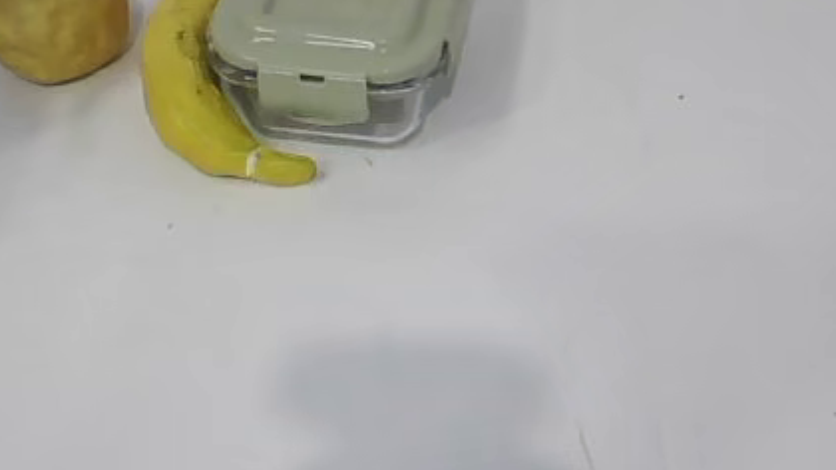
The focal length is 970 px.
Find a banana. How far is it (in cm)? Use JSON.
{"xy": [198, 122], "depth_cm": 41.5}
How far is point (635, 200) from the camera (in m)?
0.429
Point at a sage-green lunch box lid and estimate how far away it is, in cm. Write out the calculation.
Location: (345, 0)
Edges: (213, 13), (464, 13)
Span in pixels = 464 − 213 = 251 px
Real span ≈ 10.8 cm
Depth = focal length × real span ÷ span in pixels = 970 × 10.8 ÷ 251 = 41.7 cm
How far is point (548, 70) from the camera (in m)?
0.481
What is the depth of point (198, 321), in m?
0.395
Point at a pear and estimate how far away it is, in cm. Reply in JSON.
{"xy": [48, 2], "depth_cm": 43.8}
